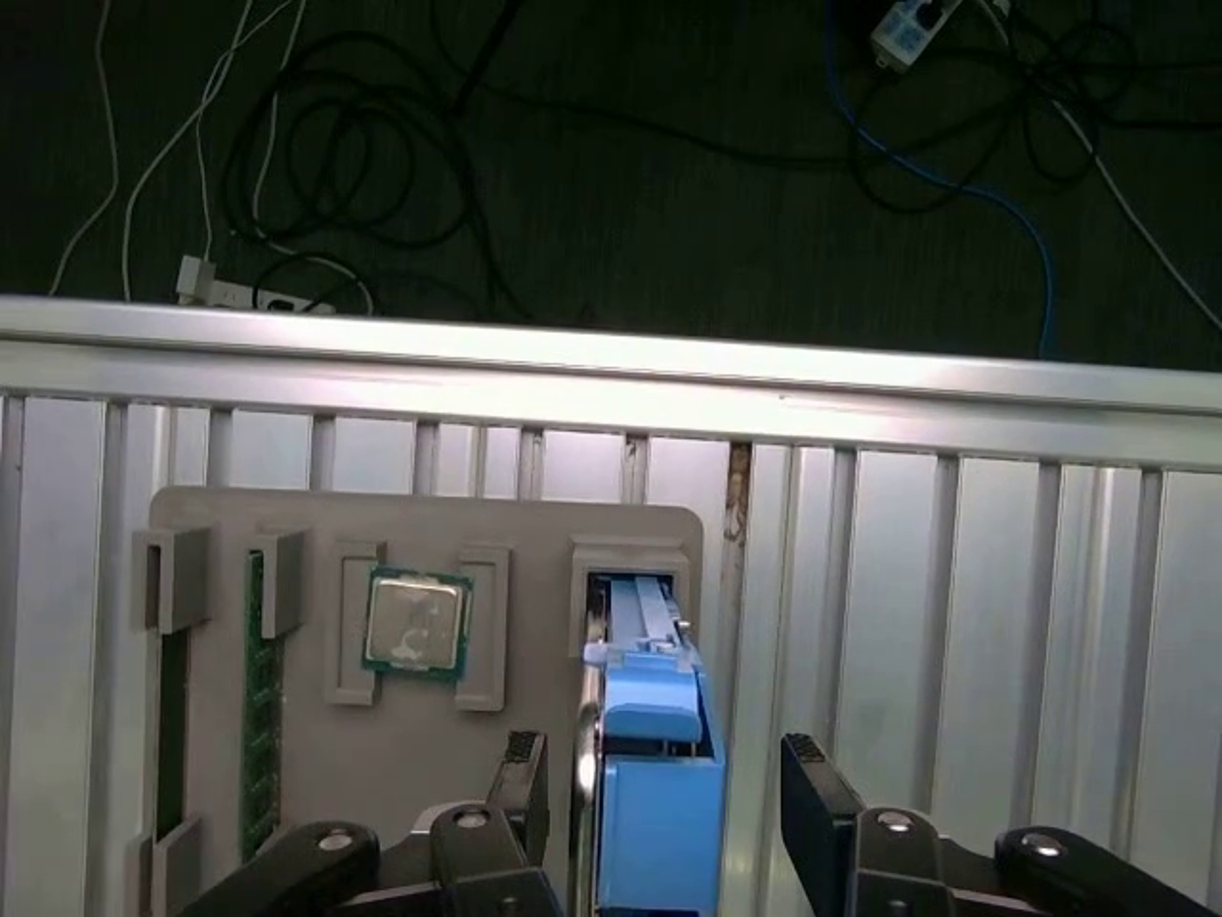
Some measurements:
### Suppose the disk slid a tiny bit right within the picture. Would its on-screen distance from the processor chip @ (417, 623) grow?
yes

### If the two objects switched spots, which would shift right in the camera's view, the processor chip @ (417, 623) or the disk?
the processor chip

